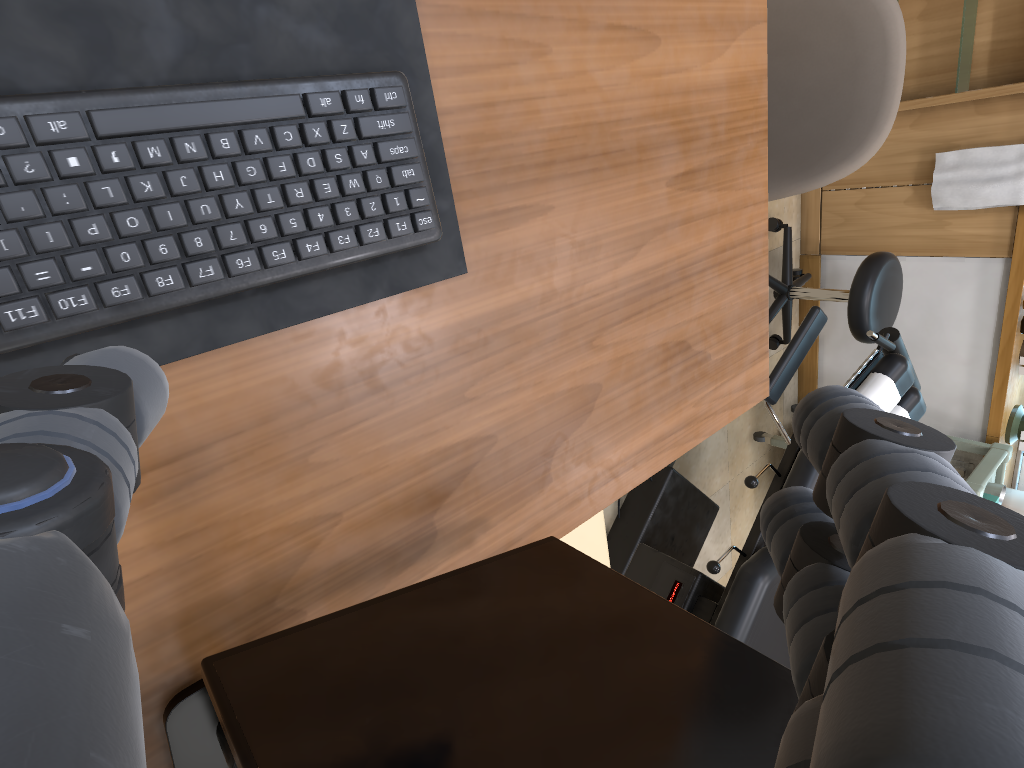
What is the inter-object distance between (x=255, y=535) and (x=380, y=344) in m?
0.188

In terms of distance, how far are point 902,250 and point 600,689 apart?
2.369 metres

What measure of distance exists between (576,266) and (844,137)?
821mm

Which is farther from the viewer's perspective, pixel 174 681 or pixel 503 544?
pixel 503 544

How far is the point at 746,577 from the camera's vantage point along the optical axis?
153.2 cm

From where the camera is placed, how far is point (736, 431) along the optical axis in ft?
7.889

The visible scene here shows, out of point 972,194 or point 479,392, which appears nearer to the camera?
point 479,392

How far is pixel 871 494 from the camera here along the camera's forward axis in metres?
0.101

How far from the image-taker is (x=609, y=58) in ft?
2.033

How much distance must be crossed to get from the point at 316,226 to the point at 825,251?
96.33 inches

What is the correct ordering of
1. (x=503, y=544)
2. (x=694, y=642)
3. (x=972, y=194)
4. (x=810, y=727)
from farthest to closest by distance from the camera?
(x=972, y=194)
(x=503, y=544)
(x=694, y=642)
(x=810, y=727)

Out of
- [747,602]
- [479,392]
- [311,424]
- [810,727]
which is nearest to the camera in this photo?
[810,727]

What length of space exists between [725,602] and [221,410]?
4.805 ft

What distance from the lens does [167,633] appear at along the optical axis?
44.7 centimetres

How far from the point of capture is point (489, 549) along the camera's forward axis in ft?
2.107

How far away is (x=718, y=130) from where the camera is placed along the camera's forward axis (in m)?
0.760

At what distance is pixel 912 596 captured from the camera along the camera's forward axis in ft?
0.223

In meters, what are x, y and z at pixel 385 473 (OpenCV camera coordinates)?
(-0.117, 0.083, 0.542)

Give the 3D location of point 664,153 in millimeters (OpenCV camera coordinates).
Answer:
(183, -277, 702)

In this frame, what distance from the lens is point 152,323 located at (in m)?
0.401

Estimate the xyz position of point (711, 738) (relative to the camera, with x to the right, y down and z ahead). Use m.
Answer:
(0.117, 0.208, 0.344)

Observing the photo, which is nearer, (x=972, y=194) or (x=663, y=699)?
(x=663, y=699)

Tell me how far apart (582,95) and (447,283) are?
252 millimetres
